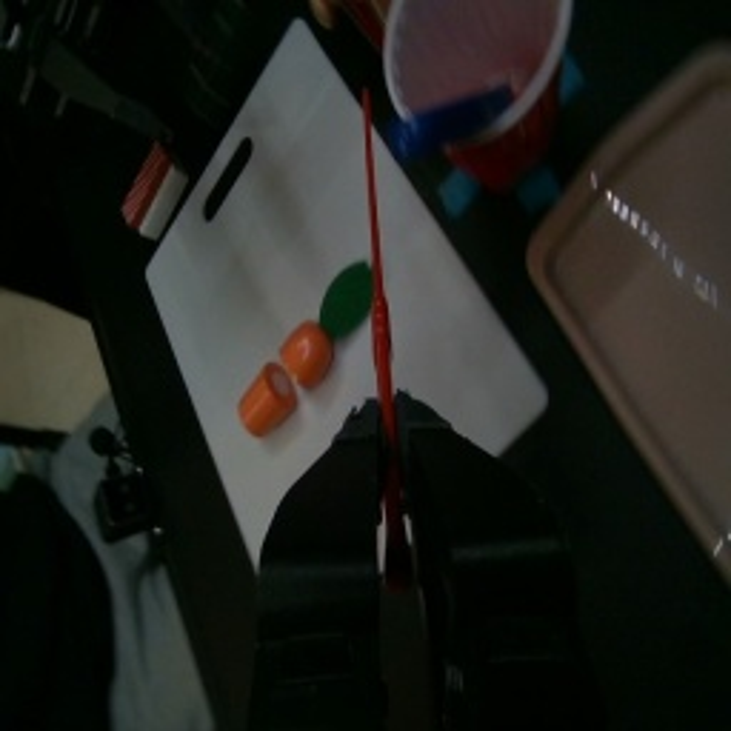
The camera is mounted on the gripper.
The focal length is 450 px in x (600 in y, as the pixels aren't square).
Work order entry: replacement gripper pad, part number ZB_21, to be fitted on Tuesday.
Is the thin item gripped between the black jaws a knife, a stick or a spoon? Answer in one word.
Stick
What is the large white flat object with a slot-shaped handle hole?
It is a cutting board.
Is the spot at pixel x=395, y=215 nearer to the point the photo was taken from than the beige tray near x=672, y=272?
nope
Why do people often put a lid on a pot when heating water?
A lid keeps the heat in, so the water boils faster.
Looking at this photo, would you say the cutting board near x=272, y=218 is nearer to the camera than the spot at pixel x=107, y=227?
yep
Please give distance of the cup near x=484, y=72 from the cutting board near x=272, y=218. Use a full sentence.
The direct distance between the cup near x=484, y=72 and the cutting board near x=272, y=218 works out to 19.9 cm.
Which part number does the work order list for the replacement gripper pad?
The part number listed is ZB_21.
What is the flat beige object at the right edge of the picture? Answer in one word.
Tray
